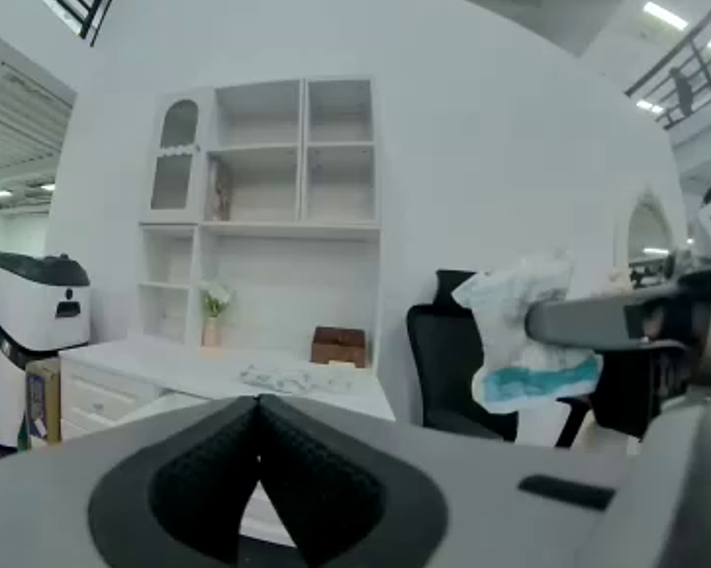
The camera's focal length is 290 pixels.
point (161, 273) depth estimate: 1144 mm
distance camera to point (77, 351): 666 mm
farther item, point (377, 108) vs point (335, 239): point (335, 239)
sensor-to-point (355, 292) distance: 1261 mm
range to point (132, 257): 1183 mm
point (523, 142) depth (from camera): 1309 mm
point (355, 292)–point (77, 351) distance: 1077 mm
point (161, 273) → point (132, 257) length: 245 mm
